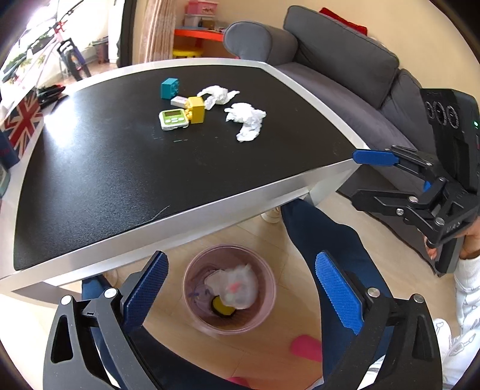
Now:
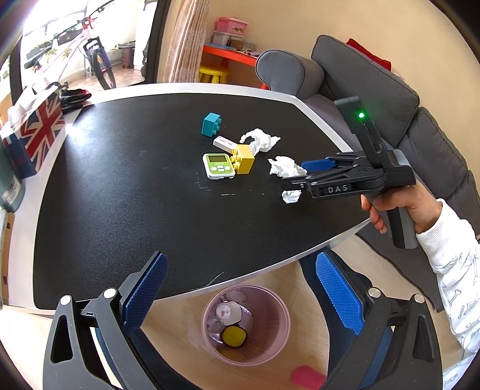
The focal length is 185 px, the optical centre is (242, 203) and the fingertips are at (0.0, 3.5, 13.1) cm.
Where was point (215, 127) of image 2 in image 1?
[173, 89]
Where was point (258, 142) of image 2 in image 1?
[214, 96]
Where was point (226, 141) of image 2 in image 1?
[182, 99]
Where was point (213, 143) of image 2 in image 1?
[171, 102]
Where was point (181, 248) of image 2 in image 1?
[133, 188]
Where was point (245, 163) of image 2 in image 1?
[197, 112]
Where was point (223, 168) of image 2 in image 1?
[176, 120]
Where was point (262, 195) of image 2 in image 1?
[216, 138]
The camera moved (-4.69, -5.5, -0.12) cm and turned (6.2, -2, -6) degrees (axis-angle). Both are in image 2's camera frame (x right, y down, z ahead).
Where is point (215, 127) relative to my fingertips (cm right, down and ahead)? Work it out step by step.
Same point in image 1: (173, 89)
Lens distortion: too large to triangulate
Estimated depth: about 29.3 cm
Right of the camera: about -4.6 cm
Down from the camera: about -12.9 cm
Offset = (right, down, depth) - fingertips = (-4.6, -12.9, 29.3) - (0.0, 3.5, 13.1) = (-4.6, -16.4, 16.2) cm
Between the fingers? no
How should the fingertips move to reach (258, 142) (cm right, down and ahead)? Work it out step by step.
Same point in image 1: (214, 96)
Lens distortion: too large to triangulate
Estimated depth: about 30.0 cm
Right of the camera: about 2.7 cm
Down from the camera: about -10.4 cm
Offset = (right, down, depth) - fingertips = (2.7, -10.4, 30.0) - (0.0, 3.5, 13.1) = (2.7, -13.9, 16.9) cm
Between the fingers? no
